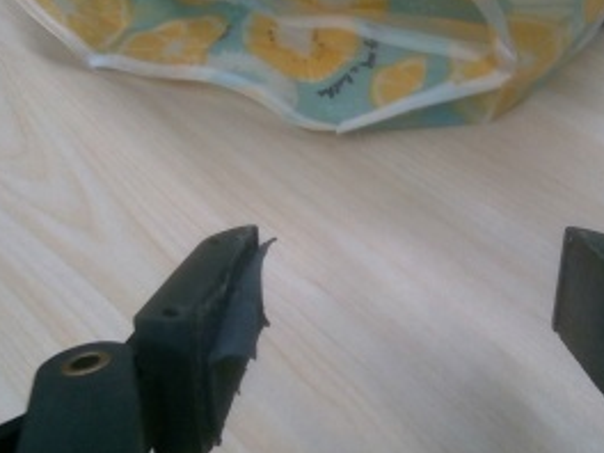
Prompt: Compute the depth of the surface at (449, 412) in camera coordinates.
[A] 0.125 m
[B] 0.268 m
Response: A

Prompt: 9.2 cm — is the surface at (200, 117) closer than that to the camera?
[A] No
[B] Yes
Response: A

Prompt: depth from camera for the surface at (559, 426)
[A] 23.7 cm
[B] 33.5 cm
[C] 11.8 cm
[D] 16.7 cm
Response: C

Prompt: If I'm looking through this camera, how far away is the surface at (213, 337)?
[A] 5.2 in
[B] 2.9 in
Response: B

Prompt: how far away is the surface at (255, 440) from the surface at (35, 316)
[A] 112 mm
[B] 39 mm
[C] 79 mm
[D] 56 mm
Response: C

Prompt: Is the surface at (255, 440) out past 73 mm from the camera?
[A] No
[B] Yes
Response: B

